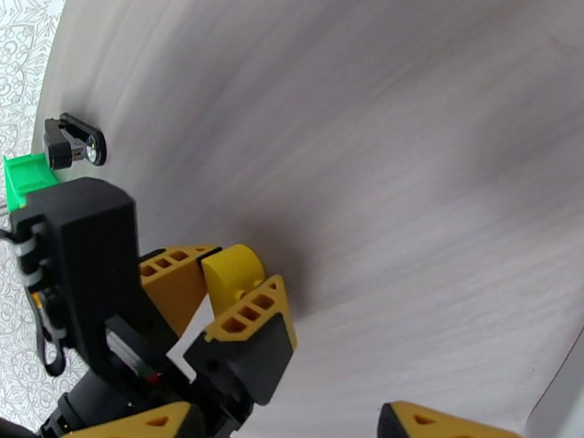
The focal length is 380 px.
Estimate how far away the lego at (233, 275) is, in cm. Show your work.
True span ≈ 3.6 cm
Opposite edges: (207, 288), (262, 262)
Span in pixels = √((262 − 207)² + (288 − 262)²) = 61 px
Depth = focal length × true span ÷ span in pixels = 380 × 3.6 ÷ 61 = 22.4 cm
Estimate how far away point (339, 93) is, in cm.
16.4
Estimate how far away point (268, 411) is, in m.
0.28
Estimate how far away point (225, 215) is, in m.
0.24
